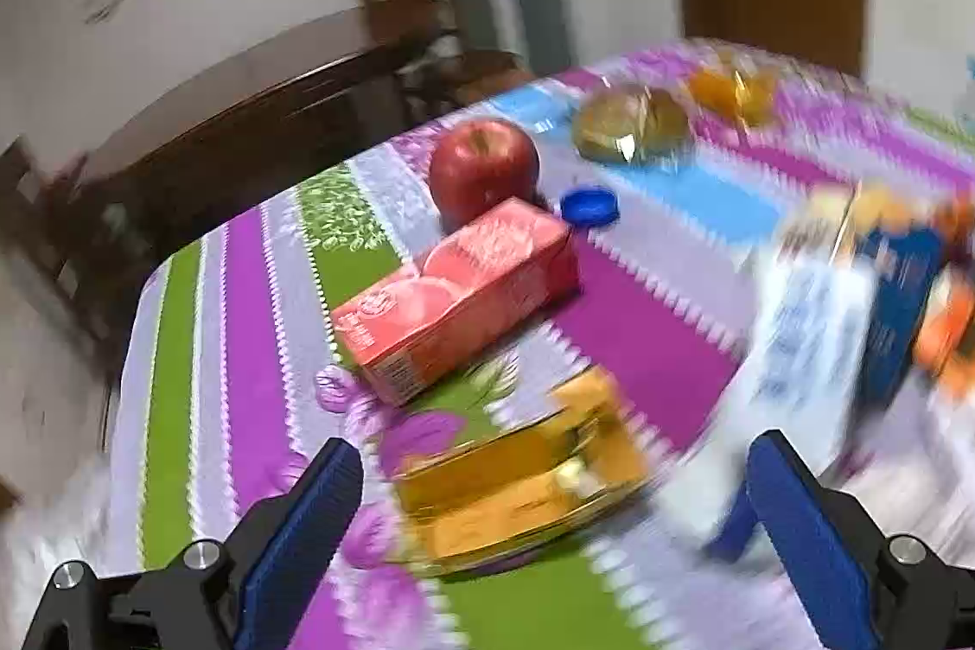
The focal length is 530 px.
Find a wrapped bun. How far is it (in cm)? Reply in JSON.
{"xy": [630, 124], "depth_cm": 40.1}
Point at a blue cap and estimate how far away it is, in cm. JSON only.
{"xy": [589, 206], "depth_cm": 36.0}
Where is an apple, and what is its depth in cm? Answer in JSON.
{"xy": [483, 162], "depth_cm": 34.0}
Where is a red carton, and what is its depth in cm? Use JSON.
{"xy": [457, 301], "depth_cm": 26.2}
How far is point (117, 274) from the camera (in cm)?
134.4
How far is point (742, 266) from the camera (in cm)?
30.1
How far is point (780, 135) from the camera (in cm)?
42.0
